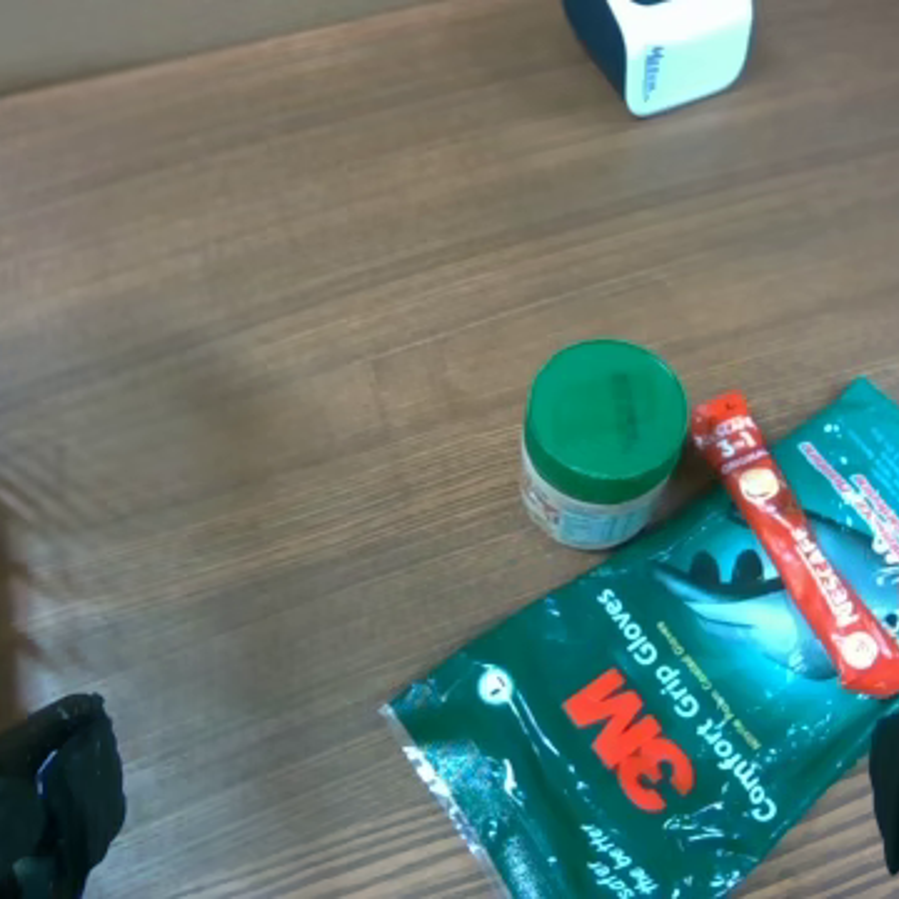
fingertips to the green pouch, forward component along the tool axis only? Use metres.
0.180

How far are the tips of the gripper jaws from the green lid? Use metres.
0.237

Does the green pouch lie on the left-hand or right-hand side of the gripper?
right

